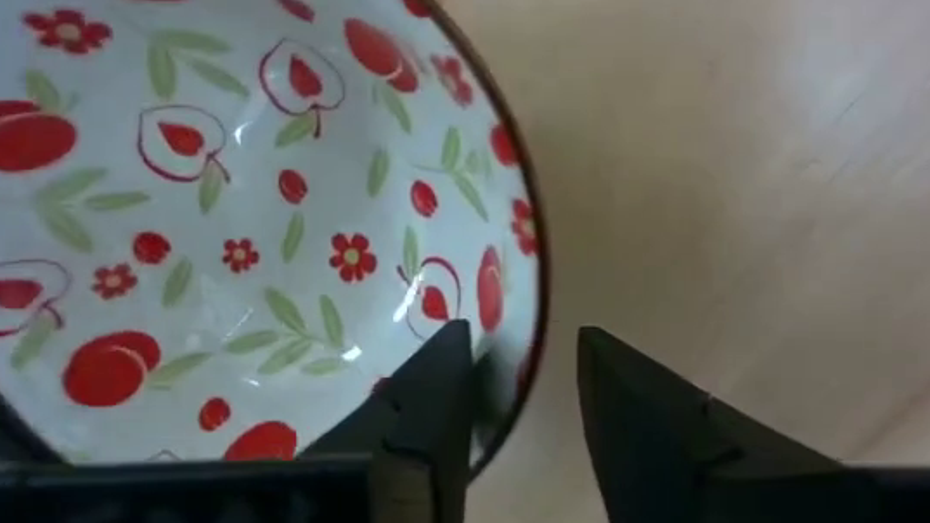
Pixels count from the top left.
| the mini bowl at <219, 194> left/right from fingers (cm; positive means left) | +7.2 |
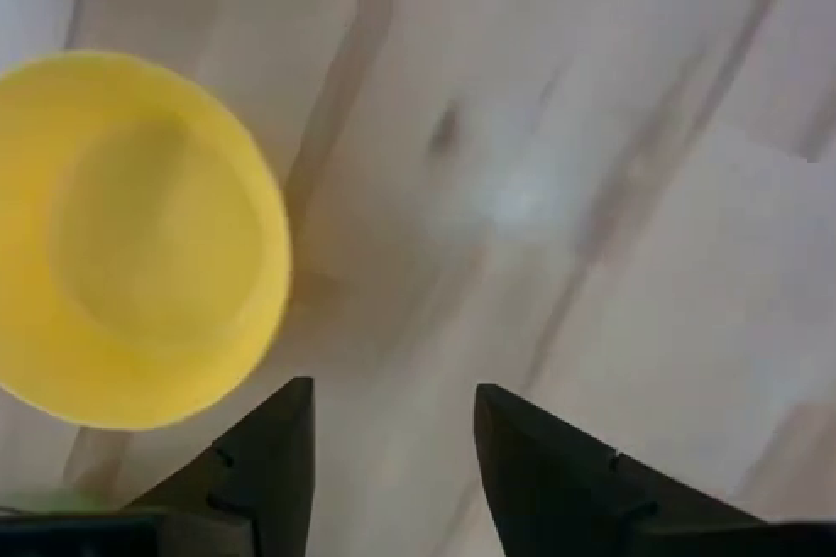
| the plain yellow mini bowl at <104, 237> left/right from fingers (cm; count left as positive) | +11.0 |
